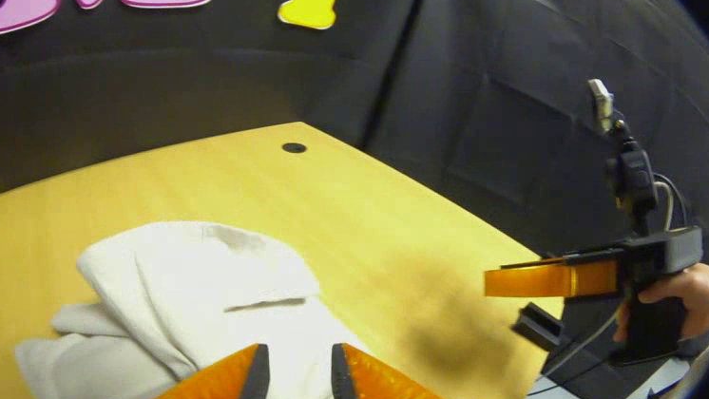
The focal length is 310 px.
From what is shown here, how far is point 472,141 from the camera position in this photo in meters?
0.879

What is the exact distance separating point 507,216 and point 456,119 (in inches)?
15.90

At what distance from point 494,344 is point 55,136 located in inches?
26.81

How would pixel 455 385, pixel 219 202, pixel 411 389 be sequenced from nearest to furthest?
1. pixel 411 389
2. pixel 455 385
3. pixel 219 202

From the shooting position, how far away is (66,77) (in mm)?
219

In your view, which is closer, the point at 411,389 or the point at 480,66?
the point at 411,389

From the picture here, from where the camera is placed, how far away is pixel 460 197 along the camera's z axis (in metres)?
0.966

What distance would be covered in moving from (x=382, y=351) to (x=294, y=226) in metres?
0.224

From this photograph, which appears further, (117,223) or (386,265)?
(386,265)

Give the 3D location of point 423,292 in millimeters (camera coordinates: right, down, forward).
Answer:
(95, 137, 380)

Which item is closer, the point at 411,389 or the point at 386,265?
the point at 411,389

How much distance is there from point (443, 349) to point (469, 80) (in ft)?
2.595

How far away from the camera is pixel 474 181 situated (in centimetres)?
93.2

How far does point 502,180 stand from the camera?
0.912 metres

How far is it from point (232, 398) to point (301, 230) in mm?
339

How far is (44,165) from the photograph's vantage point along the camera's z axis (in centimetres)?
26.4

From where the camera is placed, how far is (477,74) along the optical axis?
77.0 cm

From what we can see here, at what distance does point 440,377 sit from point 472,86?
2.706 ft

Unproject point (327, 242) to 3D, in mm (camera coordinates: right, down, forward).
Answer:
(-36, 66, 406)

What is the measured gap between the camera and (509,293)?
0.233m

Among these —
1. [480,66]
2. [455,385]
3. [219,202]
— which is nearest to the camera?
[455,385]

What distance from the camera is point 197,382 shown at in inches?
3.22

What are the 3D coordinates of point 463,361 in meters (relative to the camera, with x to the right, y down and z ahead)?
(0.135, 0.207, 0.290)
